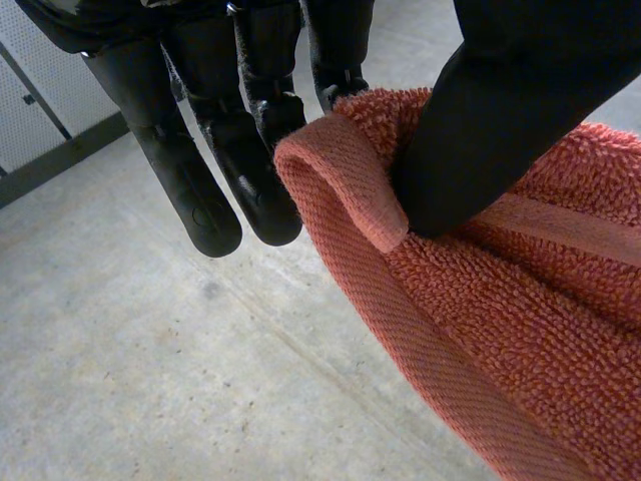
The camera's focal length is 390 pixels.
Q1. farther from camera: pixel 172,304 than pixel 443,446? (yes/no)
A1. yes

Q2. farther from camera: pixel 19,312 than pixel 44,454? (yes/no)
A2. yes

Q3. farther from camera: pixel 131,273 than pixel 30,450? (yes/no)
A3. yes

Q4. Please tell me the depth of pixel 133,428 as seen from the camera. [centimetres] Roughly is fine.
A4. ~72 cm

Q5. If I drew a straight line from pixel 172,304 to pixel 131,273, how long would it be? [centimetres] Roughly is fine.
A5. ~16 cm

